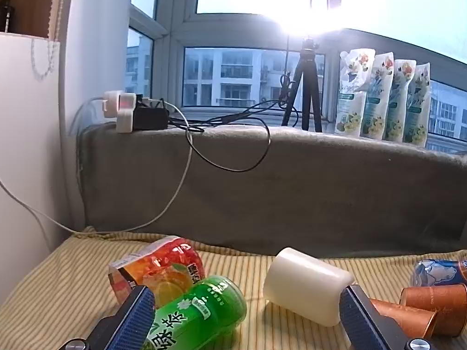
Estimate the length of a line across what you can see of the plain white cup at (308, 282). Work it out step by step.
Physical size ≈ 6.9 cm
Edges: (296, 313), (318, 259)
Size in the image = √((318 − 296)² + (313 − 259)²) = 58 px
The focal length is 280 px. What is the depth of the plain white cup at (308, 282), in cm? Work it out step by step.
Depth = focal length × physical size / size in the image = 280 × 6.9 / 58 = 33.3 cm
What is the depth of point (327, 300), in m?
0.293
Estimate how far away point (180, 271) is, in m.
0.306
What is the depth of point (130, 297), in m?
0.099
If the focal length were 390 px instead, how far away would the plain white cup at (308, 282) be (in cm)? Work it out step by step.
Depth = focal length × physical size / size in the image = 390 × 6.9 / 58 = 46.4 cm
